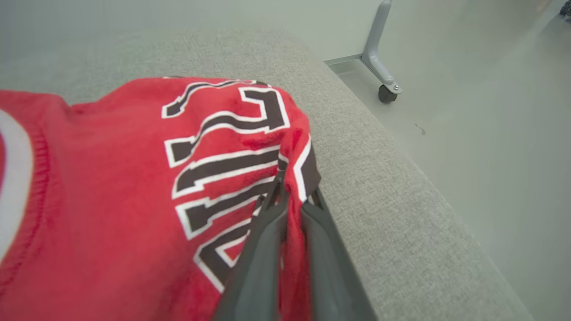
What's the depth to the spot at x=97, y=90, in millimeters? 183 millimeters.
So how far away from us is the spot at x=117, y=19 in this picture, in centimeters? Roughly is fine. 42 centimeters.
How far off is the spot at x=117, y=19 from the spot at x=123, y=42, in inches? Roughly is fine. 11 inches.
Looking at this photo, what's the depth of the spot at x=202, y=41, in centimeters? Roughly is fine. 25 centimeters.
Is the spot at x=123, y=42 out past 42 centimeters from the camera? Nope.
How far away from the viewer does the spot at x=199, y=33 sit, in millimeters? 260 millimeters.
